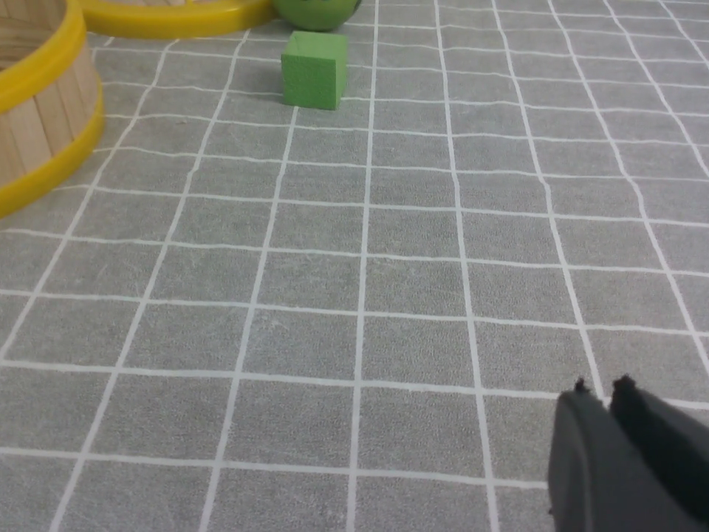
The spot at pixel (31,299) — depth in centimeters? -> 24.4 centimeters.
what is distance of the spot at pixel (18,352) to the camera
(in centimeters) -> 22.4 centimeters.
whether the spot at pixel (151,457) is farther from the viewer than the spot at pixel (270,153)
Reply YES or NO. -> NO.
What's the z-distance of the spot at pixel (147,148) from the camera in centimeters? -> 32.2 centimeters.
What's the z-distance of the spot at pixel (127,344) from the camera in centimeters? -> 22.8 centimeters.
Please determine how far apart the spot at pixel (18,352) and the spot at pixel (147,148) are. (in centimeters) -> 13.1 centimeters.
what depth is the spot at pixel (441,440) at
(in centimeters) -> 20.2 centimeters.
